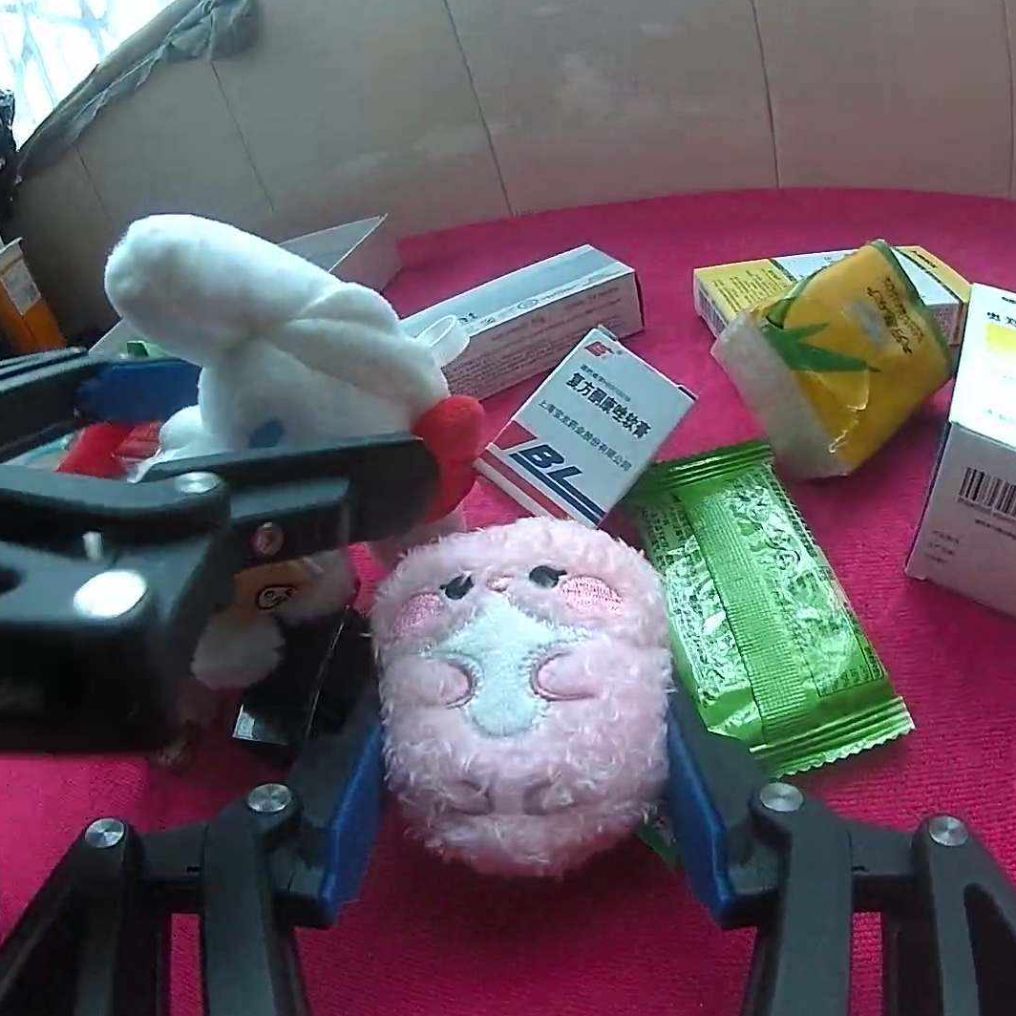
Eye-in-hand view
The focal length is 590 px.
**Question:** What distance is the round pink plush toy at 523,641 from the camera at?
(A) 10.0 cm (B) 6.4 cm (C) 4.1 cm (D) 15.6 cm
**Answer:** (A) 10.0 cm

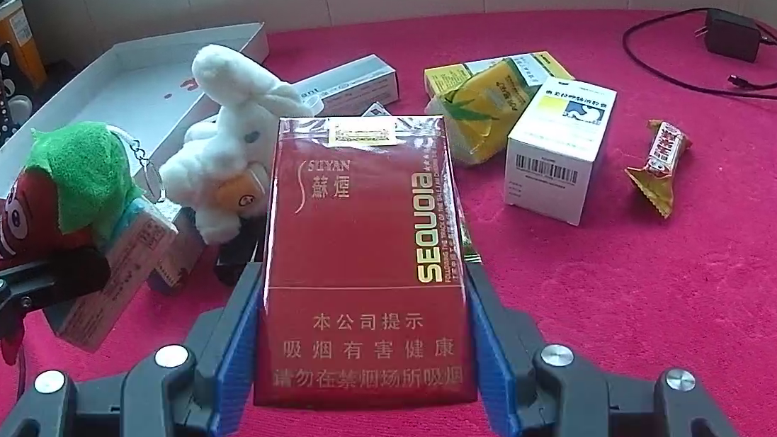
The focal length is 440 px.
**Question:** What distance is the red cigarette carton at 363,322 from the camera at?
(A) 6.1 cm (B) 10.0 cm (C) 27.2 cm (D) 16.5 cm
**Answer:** (B) 10.0 cm

